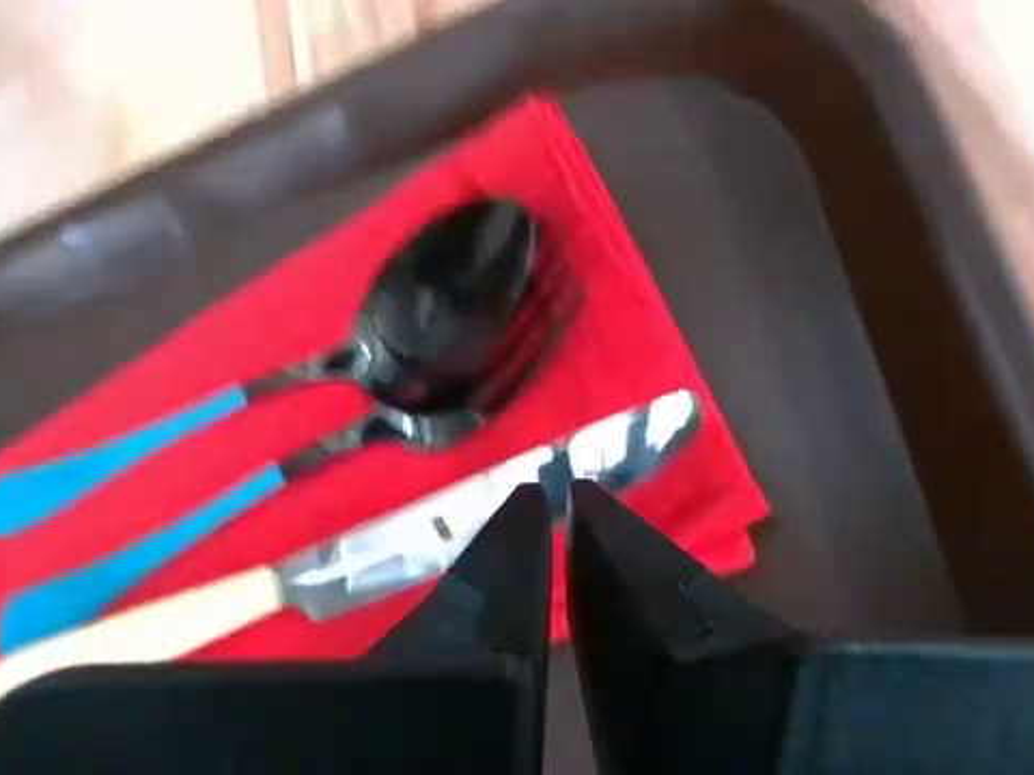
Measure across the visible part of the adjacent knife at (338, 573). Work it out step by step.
True size ~ 1.7 cm
Edges: (326, 541), (352, 607)
Size in the image = sqrt((352 - 326)**2 + (607 - 541)**2) = 71 px
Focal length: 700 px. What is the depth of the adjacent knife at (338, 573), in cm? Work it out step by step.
Depth = focal length * true size / size in the image = 700 * 1.7 / 71 = 16.8 cm
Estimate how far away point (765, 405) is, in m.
0.146
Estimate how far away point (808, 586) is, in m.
0.135
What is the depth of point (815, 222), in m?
0.151
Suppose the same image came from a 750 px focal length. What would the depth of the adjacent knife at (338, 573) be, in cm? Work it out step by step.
Depth = focal length * true size / size in the image = 750 * 1.7 / 71 = 18.0 cm
